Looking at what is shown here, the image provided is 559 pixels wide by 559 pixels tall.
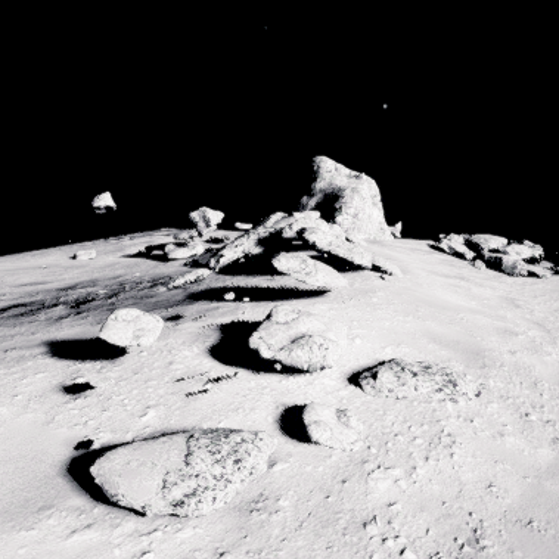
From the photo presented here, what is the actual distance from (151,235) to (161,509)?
13953 mm

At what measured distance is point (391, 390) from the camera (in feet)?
13.4

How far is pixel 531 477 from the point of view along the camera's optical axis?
3.21m

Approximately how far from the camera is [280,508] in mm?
2881

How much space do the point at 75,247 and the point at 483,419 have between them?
529 inches

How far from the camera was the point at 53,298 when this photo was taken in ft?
26.9

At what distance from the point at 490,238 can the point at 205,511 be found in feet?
51.1

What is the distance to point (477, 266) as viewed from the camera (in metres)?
13.0

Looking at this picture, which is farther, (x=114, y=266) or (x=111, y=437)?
(x=114, y=266)

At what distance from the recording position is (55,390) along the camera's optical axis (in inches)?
167

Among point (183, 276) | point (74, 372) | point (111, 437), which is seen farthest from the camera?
point (183, 276)

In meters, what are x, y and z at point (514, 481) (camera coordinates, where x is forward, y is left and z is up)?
(3.12, -1.73, -1.49)

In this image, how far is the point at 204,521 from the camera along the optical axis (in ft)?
9.21

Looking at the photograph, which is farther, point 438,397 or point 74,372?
point 74,372

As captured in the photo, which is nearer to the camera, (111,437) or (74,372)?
(111,437)

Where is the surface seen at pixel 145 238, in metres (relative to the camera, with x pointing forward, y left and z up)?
(15.63, 3.99, 1.17)

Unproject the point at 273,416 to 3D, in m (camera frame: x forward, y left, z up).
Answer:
(3.83, 0.04, -1.14)

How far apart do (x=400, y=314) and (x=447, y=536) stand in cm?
361

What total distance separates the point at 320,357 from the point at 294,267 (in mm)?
2109

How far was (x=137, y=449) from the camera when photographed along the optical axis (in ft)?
10.2

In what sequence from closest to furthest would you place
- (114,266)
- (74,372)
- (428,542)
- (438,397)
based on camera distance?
(428,542), (438,397), (74,372), (114,266)

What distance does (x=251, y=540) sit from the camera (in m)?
2.64

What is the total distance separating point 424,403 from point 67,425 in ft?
9.45
